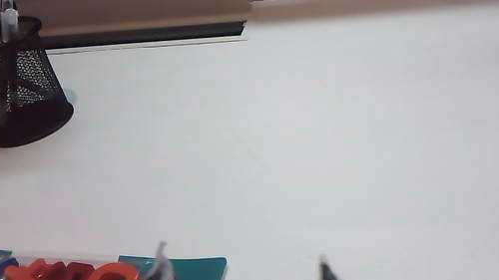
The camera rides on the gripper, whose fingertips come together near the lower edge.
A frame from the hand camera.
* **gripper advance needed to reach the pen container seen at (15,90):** 29.2 cm.
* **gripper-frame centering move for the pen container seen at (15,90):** 24.5 cm left and 13.4 cm down.
